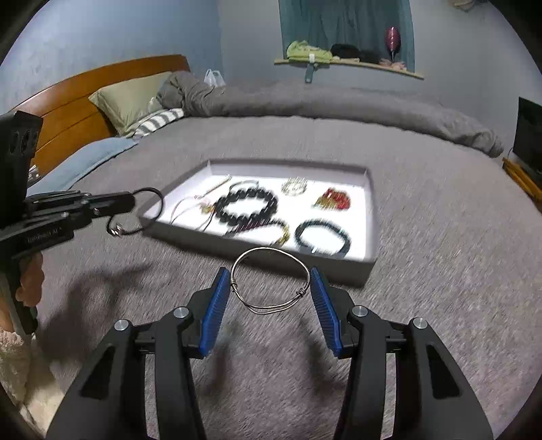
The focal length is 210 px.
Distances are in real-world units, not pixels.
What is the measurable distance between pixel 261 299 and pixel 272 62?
2.464 metres

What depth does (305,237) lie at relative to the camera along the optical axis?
0.228 meters

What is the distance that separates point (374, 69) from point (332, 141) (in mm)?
1931

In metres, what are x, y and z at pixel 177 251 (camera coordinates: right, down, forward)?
(-0.106, 0.035, 0.226)

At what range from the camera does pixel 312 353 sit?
4.97 inches

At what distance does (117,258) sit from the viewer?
22.1 cm

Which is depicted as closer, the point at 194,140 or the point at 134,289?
the point at 134,289

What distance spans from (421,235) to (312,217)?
0.145 metres

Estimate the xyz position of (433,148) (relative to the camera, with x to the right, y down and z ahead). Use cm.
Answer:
(50.8, -22.7, 46.3)

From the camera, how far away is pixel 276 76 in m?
1.916

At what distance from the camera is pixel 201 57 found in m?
1.578

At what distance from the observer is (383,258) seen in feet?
0.626

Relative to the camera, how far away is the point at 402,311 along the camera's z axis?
136mm

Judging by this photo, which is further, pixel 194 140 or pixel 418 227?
pixel 194 140

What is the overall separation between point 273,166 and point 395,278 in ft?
0.840

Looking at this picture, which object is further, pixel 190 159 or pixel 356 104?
pixel 356 104

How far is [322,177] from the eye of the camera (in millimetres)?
321

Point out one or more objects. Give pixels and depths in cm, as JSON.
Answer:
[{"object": "grey bed", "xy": [422, 210], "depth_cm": 24.6}, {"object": "wall shelf", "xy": [348, 63], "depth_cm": 157.0}]
